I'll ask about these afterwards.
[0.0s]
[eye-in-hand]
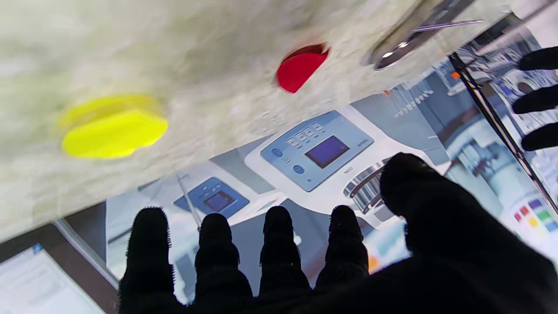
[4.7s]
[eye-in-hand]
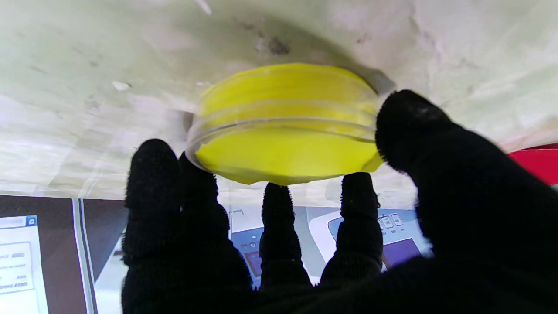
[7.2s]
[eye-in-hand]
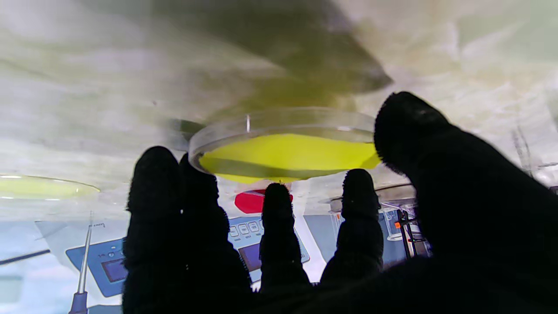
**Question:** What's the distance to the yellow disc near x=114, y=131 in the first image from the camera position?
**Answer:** about 20.3 centimeters

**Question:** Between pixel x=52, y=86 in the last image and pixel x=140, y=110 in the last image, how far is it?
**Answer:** about 2.6 centimeters

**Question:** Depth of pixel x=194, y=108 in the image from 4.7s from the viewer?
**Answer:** about 10.1 centimeters

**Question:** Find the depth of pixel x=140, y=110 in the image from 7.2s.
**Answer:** about 9.4 centimeters

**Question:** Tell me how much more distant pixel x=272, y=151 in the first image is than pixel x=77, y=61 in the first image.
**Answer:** about 47.1 centimeters

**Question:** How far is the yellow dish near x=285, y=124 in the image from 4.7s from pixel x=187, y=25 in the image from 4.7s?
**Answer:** about 3.8 centimeters

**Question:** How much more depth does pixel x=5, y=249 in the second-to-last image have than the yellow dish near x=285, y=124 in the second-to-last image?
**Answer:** about 20.9 centimeters

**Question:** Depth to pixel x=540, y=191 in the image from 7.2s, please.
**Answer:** about 4.8 centimeters

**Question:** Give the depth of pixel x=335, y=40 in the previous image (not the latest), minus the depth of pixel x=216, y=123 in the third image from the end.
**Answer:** -27.2 centimeters

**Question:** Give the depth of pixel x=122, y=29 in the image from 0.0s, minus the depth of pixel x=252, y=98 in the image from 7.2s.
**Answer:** 4.5 centimeters

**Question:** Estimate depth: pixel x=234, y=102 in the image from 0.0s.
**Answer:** about 30.9 centimeters

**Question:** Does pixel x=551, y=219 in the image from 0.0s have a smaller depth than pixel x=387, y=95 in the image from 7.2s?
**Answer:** no

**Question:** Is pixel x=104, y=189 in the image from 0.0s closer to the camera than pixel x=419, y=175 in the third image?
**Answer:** no

